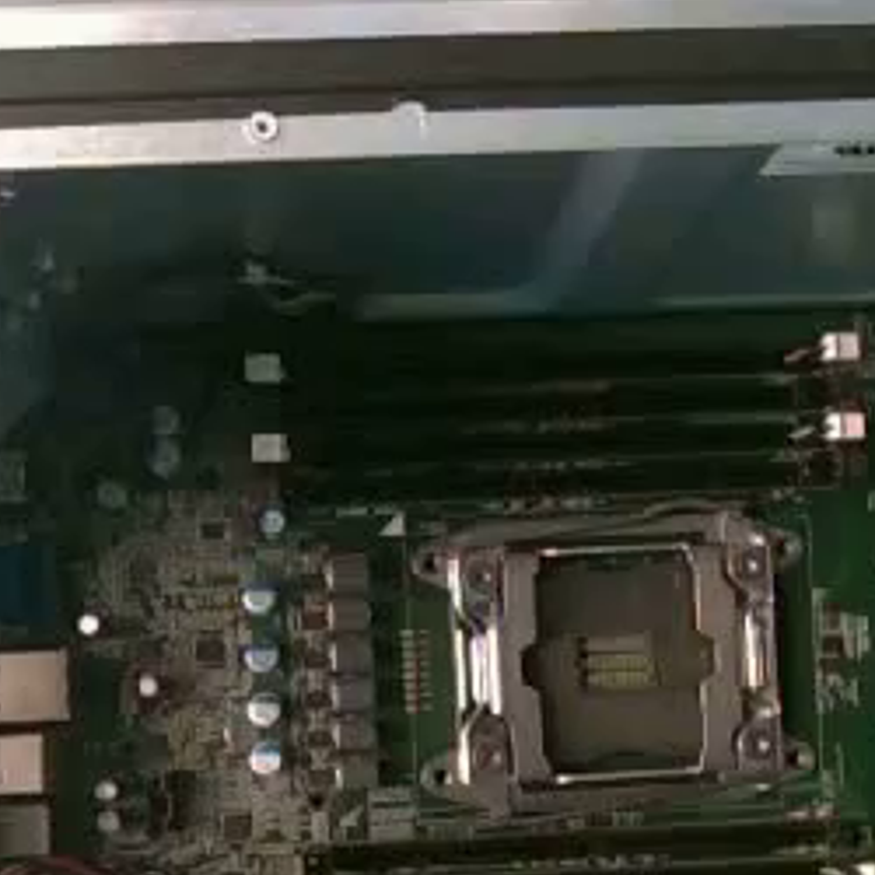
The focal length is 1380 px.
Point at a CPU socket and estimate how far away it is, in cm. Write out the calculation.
Location: (614, 638)
Opposite edges: (457, 673), (775, 644)
Size in the image = sqrt((775 - 457)^2 + (673 - 644)^2) = 319 px
Physical size ≈ 8.3 cm
Depth = focal length * physical size / size in the image = 1380 * 8.3 / 319 = 35.9 cm
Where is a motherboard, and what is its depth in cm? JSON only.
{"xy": [544, 673], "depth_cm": 35.9}
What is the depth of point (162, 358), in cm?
36.0
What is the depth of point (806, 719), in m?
0.364
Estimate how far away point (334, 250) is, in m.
0.307
